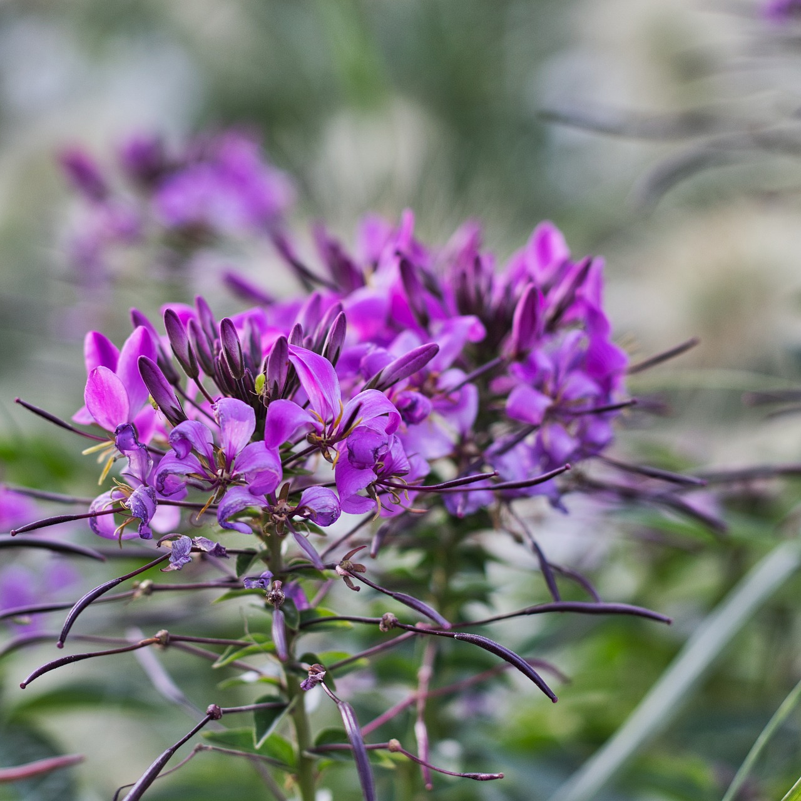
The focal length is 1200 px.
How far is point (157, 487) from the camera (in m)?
0.26
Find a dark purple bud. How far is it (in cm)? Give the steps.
Location: (159, 348)
Edge pixels: (134, 308), (177, 385)
Apparent size = sqrt((177 - 134)^2 + (385 - 308)^2) = 88 px
Real size: about 2.1 cm
Distance = focal length * real size / apparent size = 1200 * 2.1 / 88 = 28.6 cm
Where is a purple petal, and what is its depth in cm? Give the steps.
Location: (133, 368)
Edge pixels: (132, 412), (139, 326)
Apparent size = sqrt((139 - 132)^2 + (412 - 326)^2) = 86 px
Real size: about 2.0 cm
Distance = focal length * real size / apparent size = 1200 * 2.0 / 86 = 27.9 cm
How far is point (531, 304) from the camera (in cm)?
30.7
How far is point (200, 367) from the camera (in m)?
0.29
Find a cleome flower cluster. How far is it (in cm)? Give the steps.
Location: (362, 388)
Edge pixels: (94, 448), (611, 340)
Apparent size = sqrt((611 - 94)^2 + (448 - 340)^2) = 528 px
Real size: about 12.9 cm
Distance = focal length * real size / apparent size = 1200 * 12.9 / 528 = 29.3 cm
